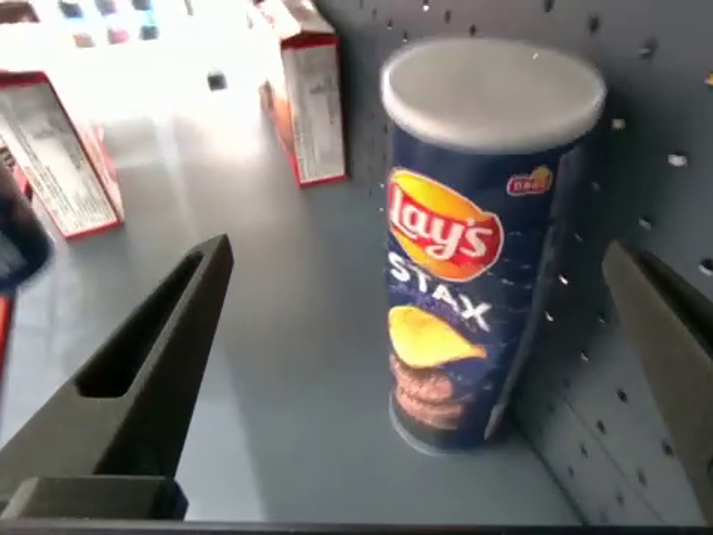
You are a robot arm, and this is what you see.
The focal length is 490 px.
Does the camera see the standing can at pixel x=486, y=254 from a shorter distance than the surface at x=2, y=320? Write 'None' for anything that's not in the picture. Yep
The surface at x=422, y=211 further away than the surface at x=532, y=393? Nope
